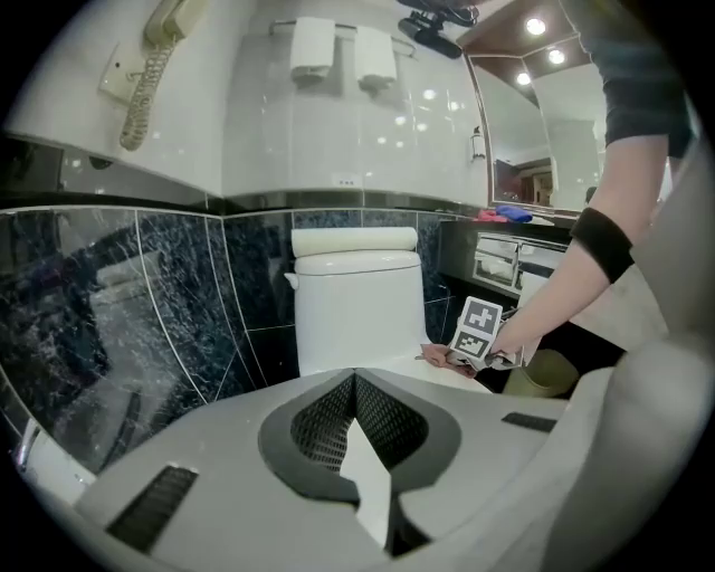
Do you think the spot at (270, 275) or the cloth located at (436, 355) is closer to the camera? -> the cloth located at (436, 355)
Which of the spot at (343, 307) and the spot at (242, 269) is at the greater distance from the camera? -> the spot at (242, 269)
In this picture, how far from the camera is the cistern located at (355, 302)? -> roughly 41.5 cm
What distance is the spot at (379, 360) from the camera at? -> roughly 46.0 cm
